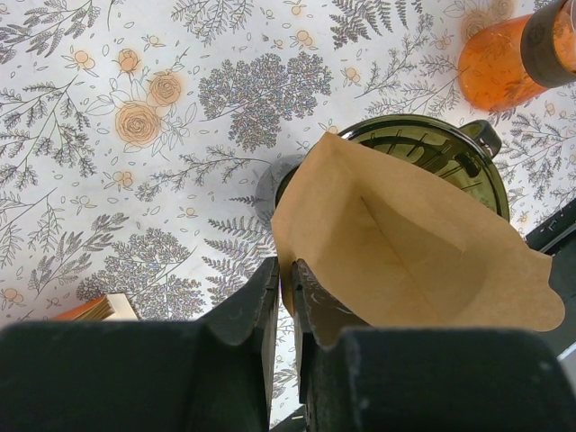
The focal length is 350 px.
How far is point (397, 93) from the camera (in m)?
0.366
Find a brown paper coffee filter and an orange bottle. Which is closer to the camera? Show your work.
Brown paper coffee filter: pixel (405, 247), depth: about 18.6 cm
Orange bottle: pixel (499, 58), depth: about 32.9 cm
Comparison: 18.6 < 32.9
Closer to the camera: brown paper coffee filter
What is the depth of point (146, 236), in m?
0.332
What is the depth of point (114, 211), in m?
0.324
